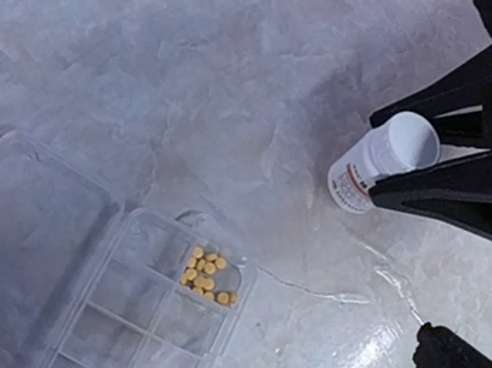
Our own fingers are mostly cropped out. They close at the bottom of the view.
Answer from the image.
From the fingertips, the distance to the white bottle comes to 14.1 cm.
